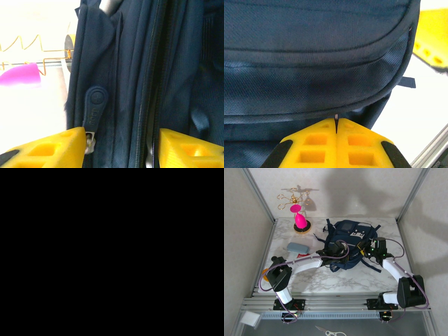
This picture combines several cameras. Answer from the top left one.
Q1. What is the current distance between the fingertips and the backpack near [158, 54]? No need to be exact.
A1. 0.05 metres

